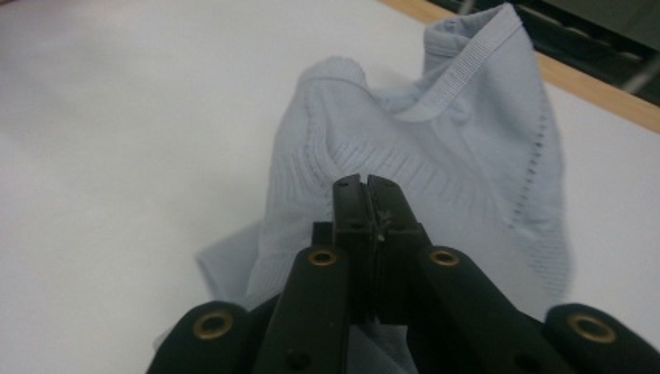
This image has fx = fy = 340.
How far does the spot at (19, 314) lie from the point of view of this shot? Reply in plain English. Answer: Looks like 6.6 inches.
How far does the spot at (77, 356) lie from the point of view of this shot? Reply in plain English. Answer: Looks like 6.3 inches.
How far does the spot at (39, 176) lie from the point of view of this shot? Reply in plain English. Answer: Looks like 8.2 inches.
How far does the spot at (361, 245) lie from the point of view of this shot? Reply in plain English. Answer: Looks like 3.2 inches.
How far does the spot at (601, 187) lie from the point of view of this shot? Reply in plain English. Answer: Looks like 11.0 inches.
